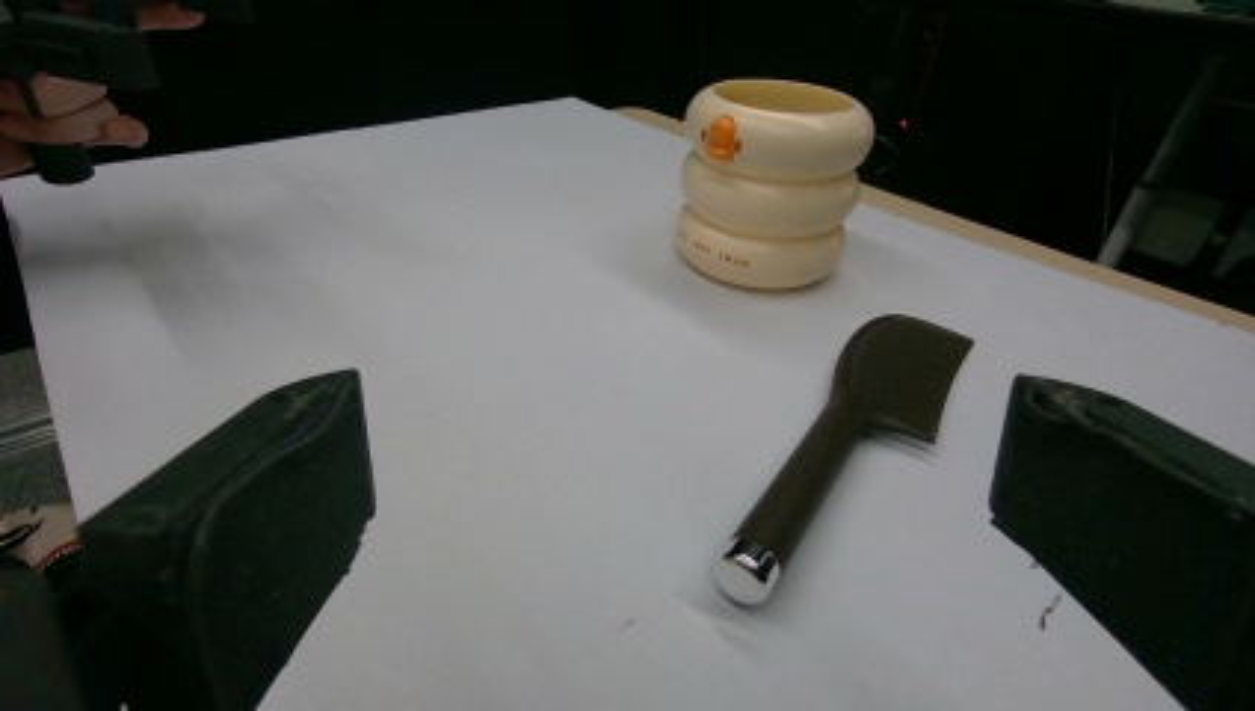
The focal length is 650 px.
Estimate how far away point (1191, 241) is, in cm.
132.5
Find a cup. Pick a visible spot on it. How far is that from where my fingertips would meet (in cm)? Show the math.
Where the fingertips would meet: at (677, 392), depth ≈ 11.2 cm
Cup: at (774, 182), depth ≈ 33.3 cm
Ahead = object depth - fingertip depth = 33.3 - 11.2 = 22.1 cm
Right of the fingertips ≈ 6.7 cm
Down from the fingertips ≈ -9.6 cm
Straight-line distance = √(ahead² + right² + down²) = √(22.1² + 6.7² + (-9.6)²) = 25.0 cm
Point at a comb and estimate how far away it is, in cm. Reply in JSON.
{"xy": [848, 439], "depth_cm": 25.1}
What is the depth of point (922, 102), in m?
1.929
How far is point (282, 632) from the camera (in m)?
0.067
